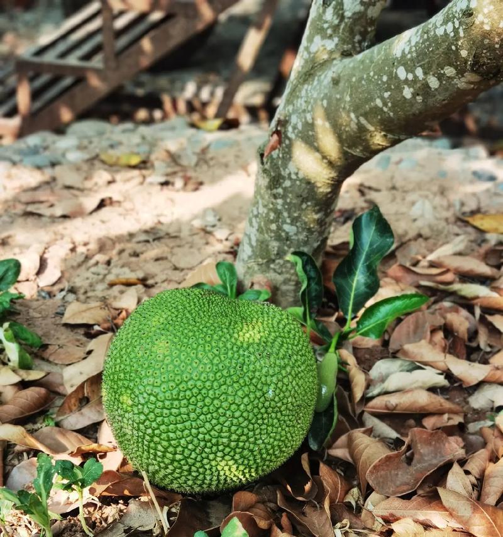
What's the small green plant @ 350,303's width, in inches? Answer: ~5.8 inches
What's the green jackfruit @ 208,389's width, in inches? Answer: ~8.7 inches
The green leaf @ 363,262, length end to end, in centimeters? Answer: ~14.1 centimeters
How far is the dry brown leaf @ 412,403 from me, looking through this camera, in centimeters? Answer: ~115.3 centimeters
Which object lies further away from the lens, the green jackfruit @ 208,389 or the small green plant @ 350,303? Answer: the small green plant
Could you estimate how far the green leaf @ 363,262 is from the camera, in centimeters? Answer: ~119.1 centimeters
